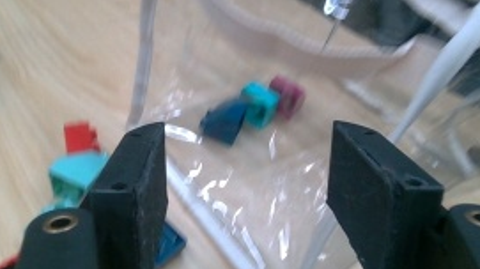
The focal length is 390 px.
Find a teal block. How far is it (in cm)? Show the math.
Location: (263, 98)
Opposite edges: (248, 123), (266, 87)
Span in pixels = sqrt((266 - 248)^2 + (123 - 87)^2) = 40 px
Real span: about 3.9 cm
Distance = focal length * real span / span in pixels = 390 * 3.9 / 40 = 38.0 cm
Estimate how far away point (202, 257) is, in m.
0.265
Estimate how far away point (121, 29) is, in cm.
45.7
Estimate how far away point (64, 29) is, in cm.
44.0
